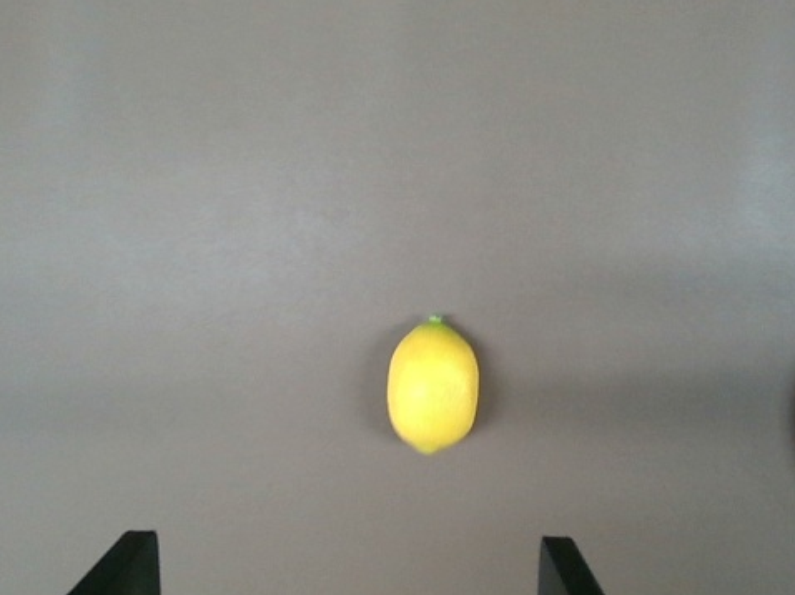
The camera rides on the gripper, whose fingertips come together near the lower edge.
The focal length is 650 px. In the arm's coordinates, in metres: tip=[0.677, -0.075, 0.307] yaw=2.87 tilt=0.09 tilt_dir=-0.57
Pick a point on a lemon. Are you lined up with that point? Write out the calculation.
Lemon: pixel (431, 391)
Spot straight below the gripper: (410, 394)
Offset right in the image ≈ 0.014 m
Offset up in the image ≈ 0.002 m
Image right, in the arm's axes = (cos(yaw), sin(yaw)) = (cos(2.87), sin(2.87)) = (-0.963, 0.268)
Image up, in the arm's axes = (-sin(yaw), cos(yaw)) = (-0.268, -0.963)
Move = offset right × image right + offset up × image up = 0.014 × (-0.963, 0.268) + 0.002 × (-0.268, -0.963) = (-0.014, 0.002) m
Goal = tip + move = (0.677, -0.075) + (-0.014, 0.002) = (0.663, -0.073) m
Length of the move = √((-0.014)² + 0.002²) = 0.014 m
Lined up (within 0.02 m)? 0.014 < 0.02, so yes
